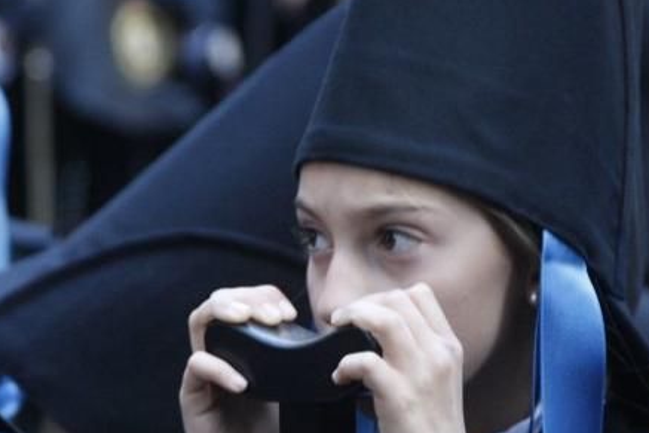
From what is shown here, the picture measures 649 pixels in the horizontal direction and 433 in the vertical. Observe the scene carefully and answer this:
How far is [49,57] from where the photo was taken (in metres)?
11.7

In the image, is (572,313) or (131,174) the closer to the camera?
(572,313)

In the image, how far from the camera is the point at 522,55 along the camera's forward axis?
272 cm

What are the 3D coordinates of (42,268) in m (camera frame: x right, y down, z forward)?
(-0.41, 0.08, 3.60)

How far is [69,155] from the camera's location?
11839 mm

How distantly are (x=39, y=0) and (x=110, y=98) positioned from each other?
2.03 feet

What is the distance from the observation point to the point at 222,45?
11981 mm

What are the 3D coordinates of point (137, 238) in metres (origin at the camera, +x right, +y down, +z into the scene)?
(-0.27, 0.03, 3.51)

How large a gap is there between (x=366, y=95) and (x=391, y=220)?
0.14 metres

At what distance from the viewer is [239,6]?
40.2 feet

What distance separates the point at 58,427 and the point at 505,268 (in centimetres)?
125

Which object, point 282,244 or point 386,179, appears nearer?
point 386,179

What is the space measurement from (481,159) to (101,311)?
0.97 meters

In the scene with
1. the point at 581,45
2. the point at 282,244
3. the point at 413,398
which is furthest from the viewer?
the point at 282,244

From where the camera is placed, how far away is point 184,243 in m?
3.46

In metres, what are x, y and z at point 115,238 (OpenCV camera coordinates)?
(-0.30, 0.03, 3.53)

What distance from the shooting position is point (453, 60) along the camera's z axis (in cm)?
272

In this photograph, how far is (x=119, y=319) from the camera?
11.4 feet

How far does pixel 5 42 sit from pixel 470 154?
900 centimetres

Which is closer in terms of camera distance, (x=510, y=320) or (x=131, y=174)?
(x=510, y=320)

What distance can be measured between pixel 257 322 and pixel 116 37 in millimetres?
9550

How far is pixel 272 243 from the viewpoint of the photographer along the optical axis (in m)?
3.41

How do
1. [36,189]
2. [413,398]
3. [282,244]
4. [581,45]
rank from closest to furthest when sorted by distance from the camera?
[413,398] → [581,45] → [282,244] → [36,189]
